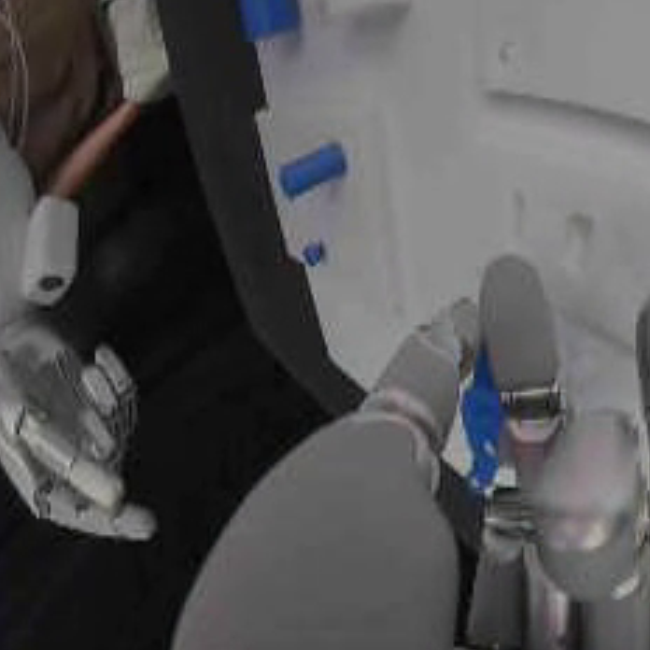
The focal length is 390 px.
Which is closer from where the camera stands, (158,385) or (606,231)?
(606,231)

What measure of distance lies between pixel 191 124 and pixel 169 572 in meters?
0.728

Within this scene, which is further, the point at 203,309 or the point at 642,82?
the point at 203,309

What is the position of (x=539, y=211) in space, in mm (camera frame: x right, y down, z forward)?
(77, -38, 126)

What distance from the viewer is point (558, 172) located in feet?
0.369

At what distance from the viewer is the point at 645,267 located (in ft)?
0.306

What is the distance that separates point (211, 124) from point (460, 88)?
0.387 meters

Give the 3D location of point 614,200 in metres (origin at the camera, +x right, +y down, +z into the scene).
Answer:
(0.089, -0.038, 0.097)

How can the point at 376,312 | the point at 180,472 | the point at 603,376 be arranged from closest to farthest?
the point at 603,376 → the point at 376,312 → the point at 180,472

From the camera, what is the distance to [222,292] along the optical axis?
144.4 centimetres

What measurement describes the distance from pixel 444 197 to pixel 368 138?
1.88 inches

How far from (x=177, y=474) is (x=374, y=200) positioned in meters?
0.975

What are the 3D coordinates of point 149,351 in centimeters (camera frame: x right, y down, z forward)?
(-63.2, 5.0, 134.5)

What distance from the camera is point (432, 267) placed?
205 mm

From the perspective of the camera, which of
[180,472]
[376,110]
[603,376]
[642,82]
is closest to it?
[642,82]

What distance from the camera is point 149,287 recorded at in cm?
126.3

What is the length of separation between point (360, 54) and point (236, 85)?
7.82 inches

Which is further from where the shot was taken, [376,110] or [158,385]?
[158,385]

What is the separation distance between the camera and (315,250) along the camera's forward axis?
0.277 m

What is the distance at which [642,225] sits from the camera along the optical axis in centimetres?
9.0

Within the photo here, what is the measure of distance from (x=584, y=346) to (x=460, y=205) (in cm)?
7.7

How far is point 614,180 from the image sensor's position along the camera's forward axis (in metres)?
0.095

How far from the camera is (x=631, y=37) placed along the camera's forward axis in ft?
0.248
